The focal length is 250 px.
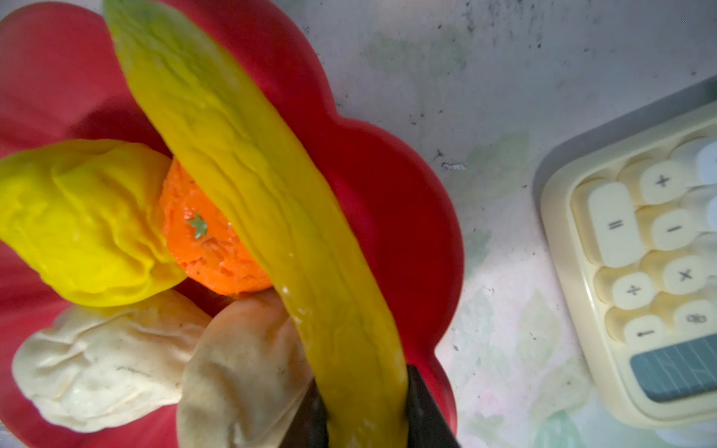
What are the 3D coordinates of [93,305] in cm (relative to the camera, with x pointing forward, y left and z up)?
(10.3, 11.1, -2.8)

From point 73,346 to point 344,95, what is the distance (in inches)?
6.38

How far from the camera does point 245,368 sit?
0.085 metres

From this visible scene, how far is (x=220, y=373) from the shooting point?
0.282 feet

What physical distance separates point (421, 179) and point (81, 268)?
5.02 inches

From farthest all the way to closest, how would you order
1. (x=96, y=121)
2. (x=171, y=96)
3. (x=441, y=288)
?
(x=96, y=121) → (x=441, y=288) → (x=171, y=96)

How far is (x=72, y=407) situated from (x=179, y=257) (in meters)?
0.082

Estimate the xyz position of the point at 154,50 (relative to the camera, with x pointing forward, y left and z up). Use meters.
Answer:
(0.064, 0.054, 0.044)

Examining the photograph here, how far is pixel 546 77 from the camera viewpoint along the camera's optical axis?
0.118 meters

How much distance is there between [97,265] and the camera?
94 millimetres

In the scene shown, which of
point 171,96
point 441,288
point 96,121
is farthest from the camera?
point 96,121

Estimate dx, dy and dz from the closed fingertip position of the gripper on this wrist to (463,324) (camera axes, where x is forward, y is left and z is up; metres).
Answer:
(0.050, -0.058, 0.001)

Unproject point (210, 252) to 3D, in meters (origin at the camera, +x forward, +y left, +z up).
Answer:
(0.091, 0.056, -0.007)

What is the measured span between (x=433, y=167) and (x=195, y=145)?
4.13 inches

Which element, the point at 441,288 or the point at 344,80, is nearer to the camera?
the point at 441,288

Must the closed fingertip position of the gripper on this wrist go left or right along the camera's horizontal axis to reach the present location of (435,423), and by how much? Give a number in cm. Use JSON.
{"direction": "right", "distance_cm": 1.9}

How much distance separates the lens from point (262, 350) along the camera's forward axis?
3.42 inches

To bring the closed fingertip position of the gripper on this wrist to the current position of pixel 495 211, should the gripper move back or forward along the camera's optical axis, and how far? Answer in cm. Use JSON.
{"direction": "forward", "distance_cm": 3.7}

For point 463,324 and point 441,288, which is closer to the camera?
point 441,288

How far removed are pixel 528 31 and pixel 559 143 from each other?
0.050 m

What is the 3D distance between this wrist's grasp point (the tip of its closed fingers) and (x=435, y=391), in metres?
0.029

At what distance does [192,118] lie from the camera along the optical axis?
0.064 meters

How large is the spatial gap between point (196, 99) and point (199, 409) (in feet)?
0.293

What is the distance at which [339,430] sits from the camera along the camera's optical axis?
0.215 ft

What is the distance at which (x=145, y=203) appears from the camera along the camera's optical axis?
0.097 metres

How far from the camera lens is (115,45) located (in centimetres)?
6.6
